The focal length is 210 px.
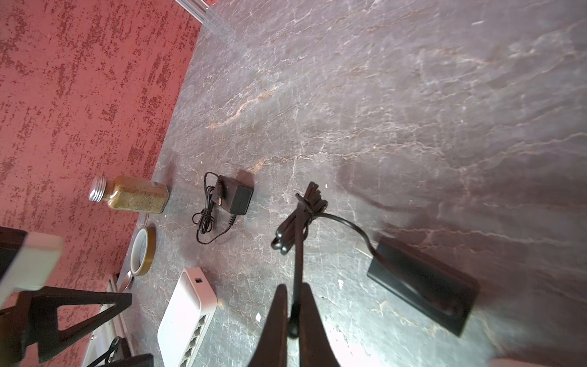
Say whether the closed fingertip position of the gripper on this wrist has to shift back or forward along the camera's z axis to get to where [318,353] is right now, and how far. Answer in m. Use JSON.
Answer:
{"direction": "back", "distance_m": 0.036}

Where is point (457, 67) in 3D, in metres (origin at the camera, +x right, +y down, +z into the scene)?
(0.124, -0.076, 0.152)

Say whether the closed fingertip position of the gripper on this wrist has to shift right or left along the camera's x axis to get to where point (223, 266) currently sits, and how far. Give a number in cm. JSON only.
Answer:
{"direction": "left", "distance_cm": 8.7}

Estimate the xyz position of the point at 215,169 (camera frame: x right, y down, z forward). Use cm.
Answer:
(-12.2, -1.4, 33.8)

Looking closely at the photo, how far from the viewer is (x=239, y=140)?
1.028 ft

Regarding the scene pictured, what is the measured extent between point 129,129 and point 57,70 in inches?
6.08

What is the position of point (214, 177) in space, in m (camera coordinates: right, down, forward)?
(-0.122, 0.000, 0.334)

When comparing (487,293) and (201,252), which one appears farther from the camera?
(201,252)

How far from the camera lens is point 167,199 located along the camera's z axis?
16.81 inches

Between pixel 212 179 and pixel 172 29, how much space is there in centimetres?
48.2

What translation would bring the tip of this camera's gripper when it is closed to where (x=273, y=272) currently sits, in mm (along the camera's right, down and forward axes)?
(-16, 42, 122)

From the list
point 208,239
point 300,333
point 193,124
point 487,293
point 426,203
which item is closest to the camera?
point 300,333

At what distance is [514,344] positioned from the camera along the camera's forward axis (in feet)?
0.35

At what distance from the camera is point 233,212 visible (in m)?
0.25

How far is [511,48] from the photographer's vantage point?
135 millimetres

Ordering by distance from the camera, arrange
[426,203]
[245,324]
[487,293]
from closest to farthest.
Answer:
[487,293]
[426,203]
[245,324]

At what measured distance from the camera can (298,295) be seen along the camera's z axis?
8.3cm

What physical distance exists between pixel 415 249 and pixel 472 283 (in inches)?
1.29

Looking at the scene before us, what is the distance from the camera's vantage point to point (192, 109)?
458 millimetres

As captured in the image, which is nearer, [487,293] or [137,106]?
[487,293]

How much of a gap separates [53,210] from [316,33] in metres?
0.64

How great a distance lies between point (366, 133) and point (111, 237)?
66.8cm

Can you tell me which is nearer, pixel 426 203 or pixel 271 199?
pixel 426 203

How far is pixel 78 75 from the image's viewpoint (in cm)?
44.8

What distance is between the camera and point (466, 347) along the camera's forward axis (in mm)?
118

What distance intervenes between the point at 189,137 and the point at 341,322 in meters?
0.41

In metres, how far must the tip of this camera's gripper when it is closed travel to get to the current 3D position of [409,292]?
0.09
